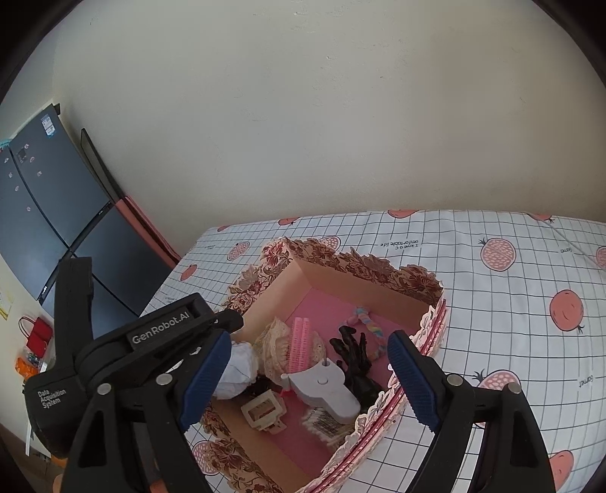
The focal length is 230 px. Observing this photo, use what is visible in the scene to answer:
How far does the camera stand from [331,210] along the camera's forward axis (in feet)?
1.88

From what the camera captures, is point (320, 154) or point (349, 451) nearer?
point (349, 451)

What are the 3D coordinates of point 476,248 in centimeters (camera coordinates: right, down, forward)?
(26.2, -2.8, 29.0)

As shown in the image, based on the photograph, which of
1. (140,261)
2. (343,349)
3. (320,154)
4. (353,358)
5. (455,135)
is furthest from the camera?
(140,261)

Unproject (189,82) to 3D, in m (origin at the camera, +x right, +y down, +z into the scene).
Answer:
(-0.306, -0.485, 0.408)

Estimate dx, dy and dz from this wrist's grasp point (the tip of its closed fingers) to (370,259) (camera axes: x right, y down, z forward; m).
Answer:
(0.060, -0.044, 0.087)

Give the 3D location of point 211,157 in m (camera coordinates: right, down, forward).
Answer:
(-0.281, -0.326, 0.597)

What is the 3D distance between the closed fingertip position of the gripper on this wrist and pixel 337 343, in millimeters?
159

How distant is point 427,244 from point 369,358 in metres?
0.21

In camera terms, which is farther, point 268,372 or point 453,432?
point 268,372

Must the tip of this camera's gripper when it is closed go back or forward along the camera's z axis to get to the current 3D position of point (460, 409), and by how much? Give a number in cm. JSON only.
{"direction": "back", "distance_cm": 7.8}

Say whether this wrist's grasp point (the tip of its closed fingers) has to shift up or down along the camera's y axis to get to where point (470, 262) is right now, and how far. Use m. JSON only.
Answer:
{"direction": "up", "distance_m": 0.044}

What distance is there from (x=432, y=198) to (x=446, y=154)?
0.10 metres

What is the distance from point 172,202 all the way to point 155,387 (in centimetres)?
105.8

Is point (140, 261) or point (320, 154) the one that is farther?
point (140, 261)

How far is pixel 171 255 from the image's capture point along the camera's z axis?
4.338 feet

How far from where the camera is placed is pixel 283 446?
0.721 feet

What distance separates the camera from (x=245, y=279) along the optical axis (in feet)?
0.94

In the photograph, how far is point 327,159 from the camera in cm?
46.6

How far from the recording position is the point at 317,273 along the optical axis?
320 mm

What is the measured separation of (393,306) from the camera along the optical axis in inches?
9.86

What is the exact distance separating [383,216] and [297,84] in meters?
0.32

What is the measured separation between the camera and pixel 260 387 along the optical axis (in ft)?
0.91

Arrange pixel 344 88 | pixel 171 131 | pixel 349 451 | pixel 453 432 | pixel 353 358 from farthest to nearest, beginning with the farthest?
pixel 171 131, pixel 344 88, pixel 353 358, pixel 349 451, pixel 453 432

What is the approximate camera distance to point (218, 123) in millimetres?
492

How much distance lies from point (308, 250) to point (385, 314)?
4.91 inches

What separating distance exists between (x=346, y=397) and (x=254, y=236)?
1.557ft
